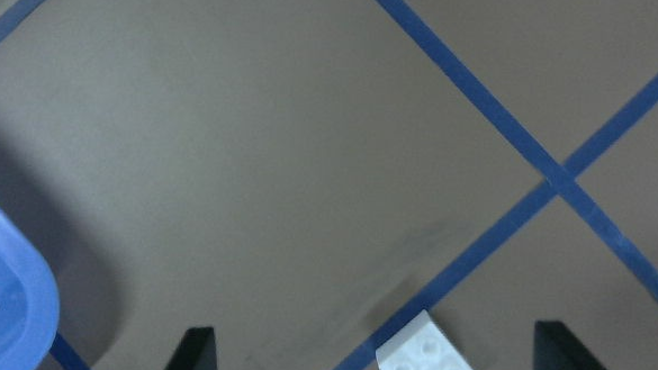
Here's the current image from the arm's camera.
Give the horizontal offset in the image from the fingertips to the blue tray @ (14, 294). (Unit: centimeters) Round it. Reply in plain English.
The side-to-side move that centers the gripper on the blue tray @ (14, 294) is 17 cm to the left.
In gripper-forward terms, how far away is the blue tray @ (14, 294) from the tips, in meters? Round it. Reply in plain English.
The blue tray @ (14, 294) lies ahead of the gripper tips, along the gripper axis, by 0.10 m.
